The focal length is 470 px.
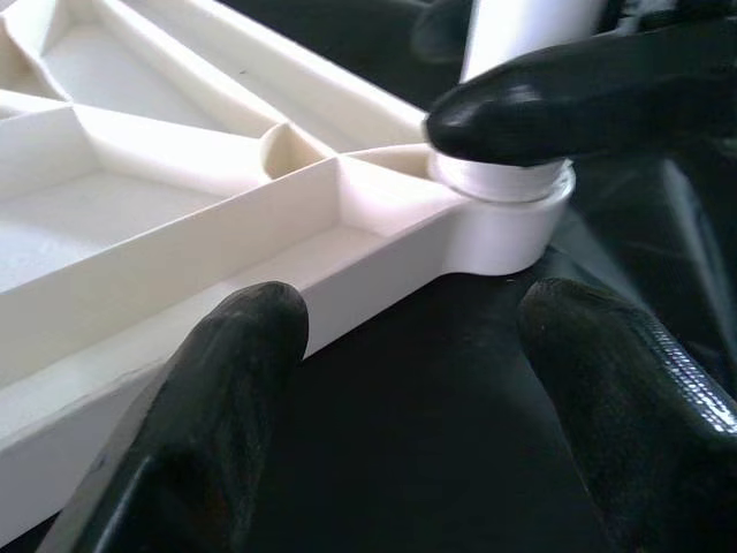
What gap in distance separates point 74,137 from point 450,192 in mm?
145

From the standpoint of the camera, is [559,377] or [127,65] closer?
[559,377]

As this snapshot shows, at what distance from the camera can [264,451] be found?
70mm

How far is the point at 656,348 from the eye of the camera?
0.063 metres

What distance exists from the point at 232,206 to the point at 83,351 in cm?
5.4

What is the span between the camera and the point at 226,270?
14.0 cm

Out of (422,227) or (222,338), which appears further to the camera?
(422,227)

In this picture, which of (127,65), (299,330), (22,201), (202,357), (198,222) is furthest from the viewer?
(127,65)

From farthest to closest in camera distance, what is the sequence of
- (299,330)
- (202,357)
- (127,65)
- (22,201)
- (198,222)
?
1. (127,65)
2. (22,201)
3. (198,222)
4. (299,330)
5. (202,357)

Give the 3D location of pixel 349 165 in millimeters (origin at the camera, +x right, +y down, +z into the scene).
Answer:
(-7, -33, 141)

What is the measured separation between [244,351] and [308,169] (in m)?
0.079

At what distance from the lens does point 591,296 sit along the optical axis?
81 millimetres

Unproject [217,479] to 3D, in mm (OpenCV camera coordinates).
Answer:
(-20, 26, 60)

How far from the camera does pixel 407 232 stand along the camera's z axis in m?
0.129

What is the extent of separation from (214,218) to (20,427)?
0.063 metres

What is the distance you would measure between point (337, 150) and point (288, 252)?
65mm

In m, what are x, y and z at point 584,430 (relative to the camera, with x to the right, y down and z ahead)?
(0.033, 0.024, 0.072)

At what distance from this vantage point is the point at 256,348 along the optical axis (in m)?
0.071

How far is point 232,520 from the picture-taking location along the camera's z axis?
0.198 ft

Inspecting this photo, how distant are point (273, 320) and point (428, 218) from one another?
0.230ft

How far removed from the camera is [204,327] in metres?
0.069

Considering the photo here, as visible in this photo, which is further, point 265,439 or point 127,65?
point 127,65

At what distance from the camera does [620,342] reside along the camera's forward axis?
67 millimetres
